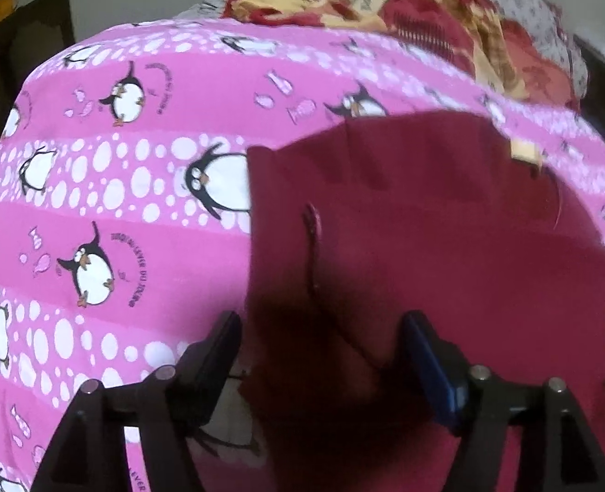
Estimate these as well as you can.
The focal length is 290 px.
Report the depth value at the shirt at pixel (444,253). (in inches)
about 5.7 inches

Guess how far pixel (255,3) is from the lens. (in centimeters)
about 29.1 centimeters

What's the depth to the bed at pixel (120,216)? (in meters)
about 0.172 meters

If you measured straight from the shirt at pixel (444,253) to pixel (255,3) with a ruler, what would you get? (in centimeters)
about 40.6 centimeters

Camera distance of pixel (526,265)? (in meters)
about 0.145 meters

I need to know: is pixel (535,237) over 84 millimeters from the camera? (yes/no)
yes

